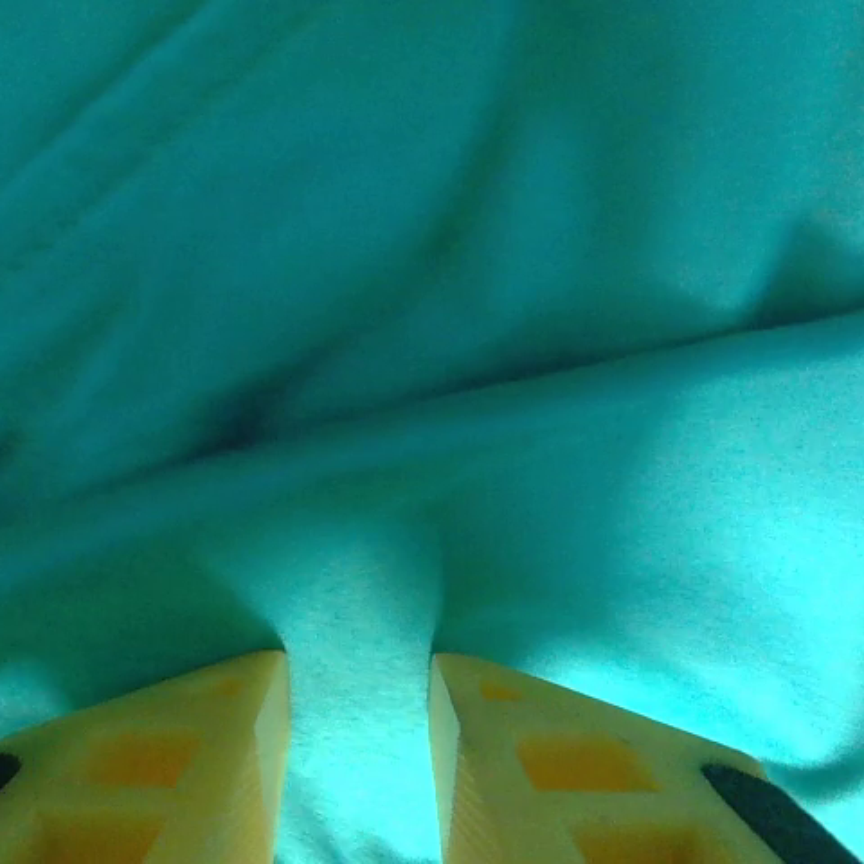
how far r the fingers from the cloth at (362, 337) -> 4.8 cm.
